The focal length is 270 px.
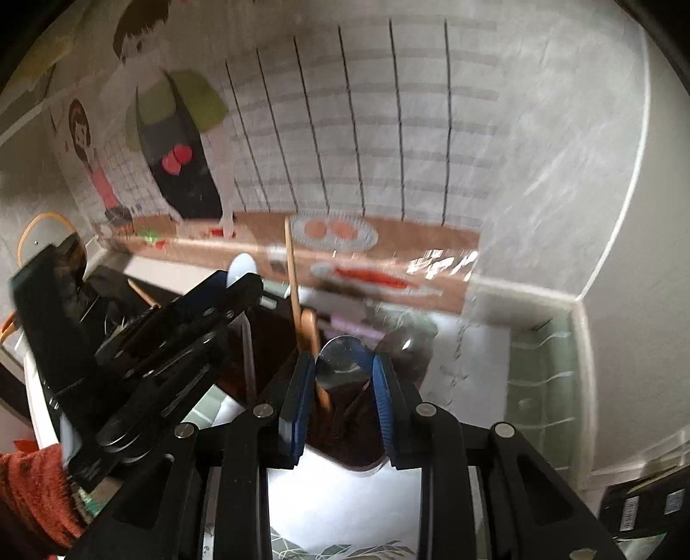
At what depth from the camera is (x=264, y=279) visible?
0.395 meters

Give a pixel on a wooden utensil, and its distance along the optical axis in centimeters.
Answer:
[311, 332], 19.0 centimeters

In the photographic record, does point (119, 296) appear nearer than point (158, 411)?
No

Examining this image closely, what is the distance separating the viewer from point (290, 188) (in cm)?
27.5

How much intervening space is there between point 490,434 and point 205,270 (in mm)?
496

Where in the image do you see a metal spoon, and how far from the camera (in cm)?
(344, 360), 13.3 cm

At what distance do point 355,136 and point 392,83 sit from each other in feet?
0.200

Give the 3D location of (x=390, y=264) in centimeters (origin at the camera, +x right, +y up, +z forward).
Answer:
(5.3, 3.2, 30.0)

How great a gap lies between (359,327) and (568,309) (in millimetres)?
250

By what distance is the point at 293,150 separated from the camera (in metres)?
0.237

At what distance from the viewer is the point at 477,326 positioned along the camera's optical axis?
0.953 ft

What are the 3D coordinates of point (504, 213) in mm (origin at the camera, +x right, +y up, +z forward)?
(148, 73, 204)

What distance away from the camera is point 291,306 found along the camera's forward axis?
219mm

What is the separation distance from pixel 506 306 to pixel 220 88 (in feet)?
1.308

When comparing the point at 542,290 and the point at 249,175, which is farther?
the point at 249,175

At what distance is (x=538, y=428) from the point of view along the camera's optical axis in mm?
188

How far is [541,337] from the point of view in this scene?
0.246 metres

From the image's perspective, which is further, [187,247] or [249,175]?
[187,247]

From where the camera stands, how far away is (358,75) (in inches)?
6.34

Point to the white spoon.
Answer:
(242, 267)
